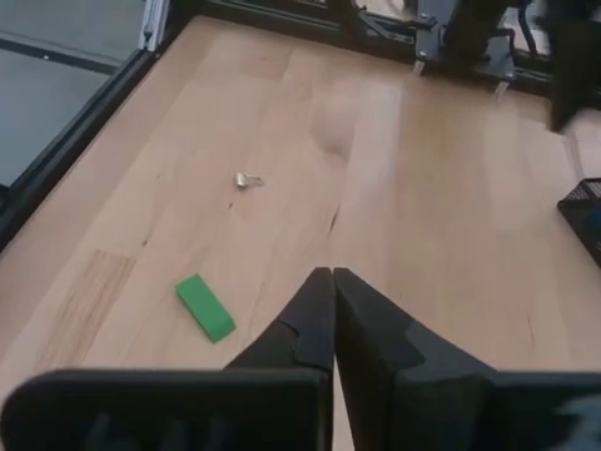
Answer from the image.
Between the small green block at (203, 307) and point (98, 103), how far is it (inches)?
=> 9.8 in.
What is the depth value of the small green block at (203, 307) (inches)?
=> 11.0 in.
Which one is more in the foreground, point (397, 80) or point (400, 201)?
=> Point (400, 201).
Which one is more distant from the lens: point (95, 153) or point (0, 376)?
=> Point (95, 153).
How far into the scene is point (294, 264), counting from the camera (inches)?
=> 12.5 in.
